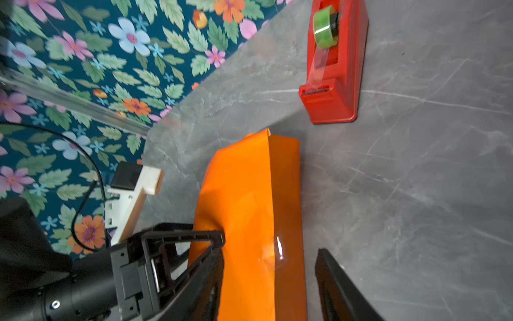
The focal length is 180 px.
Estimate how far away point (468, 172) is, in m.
0.16
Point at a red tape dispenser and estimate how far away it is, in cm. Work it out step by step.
Position in the image: (337, 34)
Edge pixels: (307, 57), (362, 65)
Size in pixels = √((362 − 307)² + (65 − 57)²) = 56 px
Actual size ≈ 6.8 cm
Depth = focal length × actual size / size in pixels = 180 × 6.8 / 56 = 21.9 cm
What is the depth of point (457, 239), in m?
0.15
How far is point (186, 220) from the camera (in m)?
0.39
